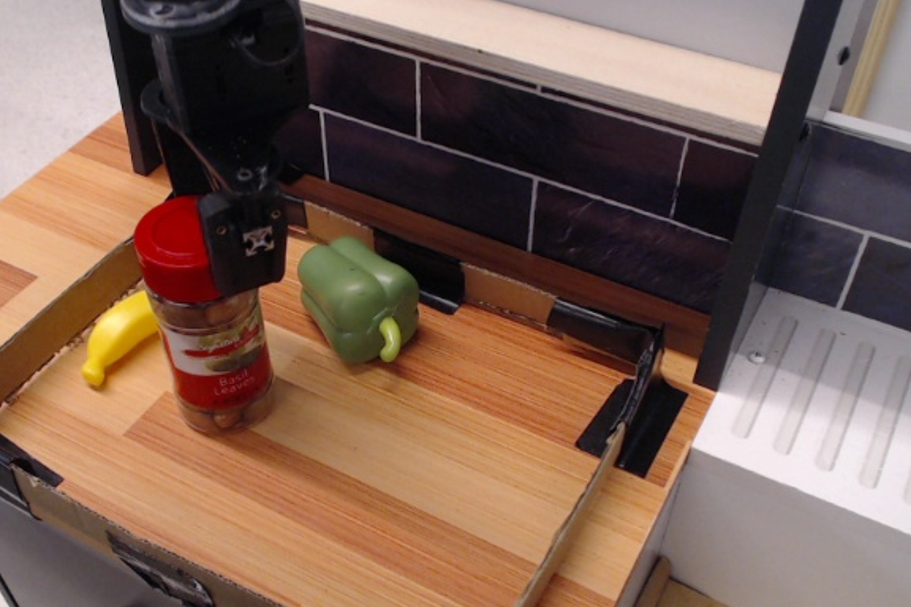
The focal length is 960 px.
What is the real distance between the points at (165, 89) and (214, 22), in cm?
4.7
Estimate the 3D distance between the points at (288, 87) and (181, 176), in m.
0.08
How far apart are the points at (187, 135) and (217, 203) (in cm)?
2.6
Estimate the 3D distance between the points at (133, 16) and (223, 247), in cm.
8.1
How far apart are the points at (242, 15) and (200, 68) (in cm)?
2.3
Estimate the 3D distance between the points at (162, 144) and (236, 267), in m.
0.06
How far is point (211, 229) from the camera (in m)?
0.33
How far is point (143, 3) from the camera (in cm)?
30.0
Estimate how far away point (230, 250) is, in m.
0.34
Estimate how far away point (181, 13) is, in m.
0.30
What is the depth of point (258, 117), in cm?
33.7
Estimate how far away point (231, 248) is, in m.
0.34
